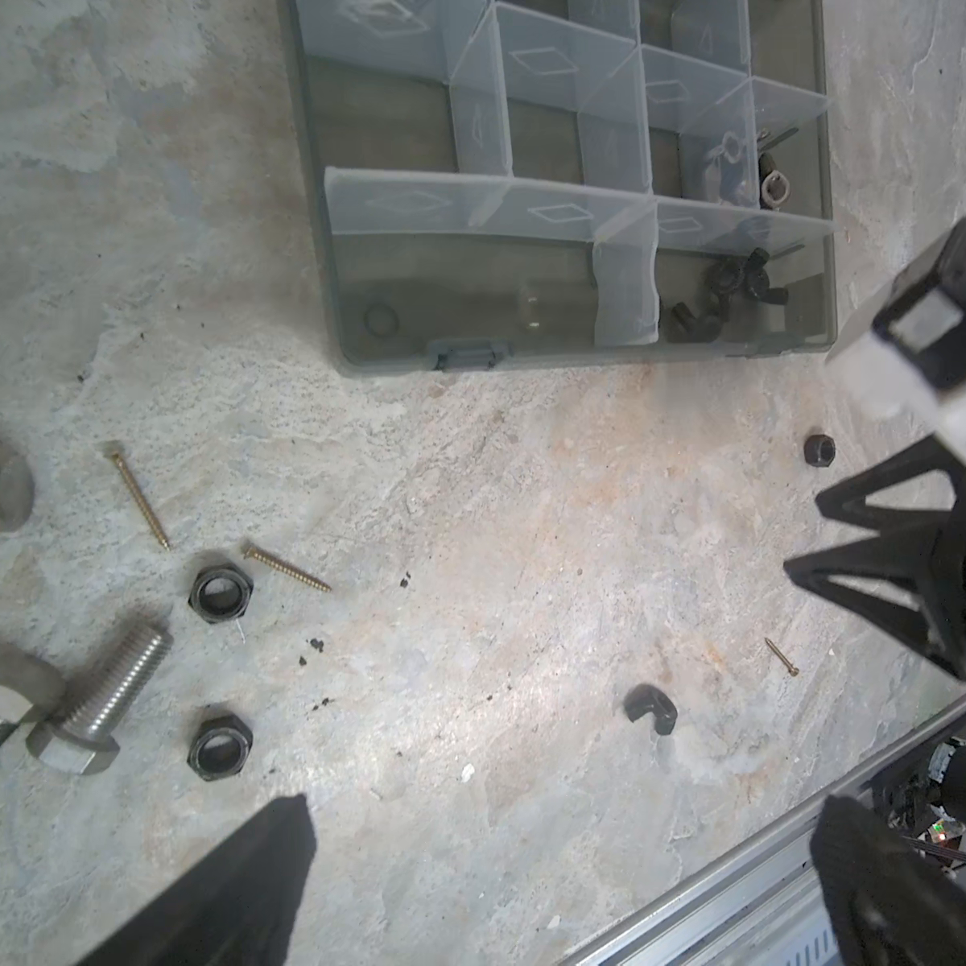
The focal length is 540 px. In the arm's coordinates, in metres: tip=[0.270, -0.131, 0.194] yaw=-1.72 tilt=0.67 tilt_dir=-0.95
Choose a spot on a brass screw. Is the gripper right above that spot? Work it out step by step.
Brass screw: pixel (254, 555)
Where the gripper would land: (362, 624)
Gap right in the image ≈ -0.045 m
Gap up in the image ≈ 0.034 m
Image right, in the arm's axes = (cos(yaw), sin(yaw)) = (cos(-1.72), sin(-1.72)) = (-0.149, -0.989)
Image up, in the arm's axes = (-sin(yaw), cos(yaw)) = (0.989, -0.149)
Move = gap right × image right + gap up × image up = -0.045 × (-0.149, -0.989) + 0.034 × (0.989, -0.149) = (0.040, 0.039) m
Target = tip + move = (0.270, -0.131) + (0.040, 0.039) = (0.310, -0.092) m
Distance to move = √(0.040² + 0.039²) = 0.056 m
Lined up (within 0.02 m)? 0.056 ≥ 0.02, so no
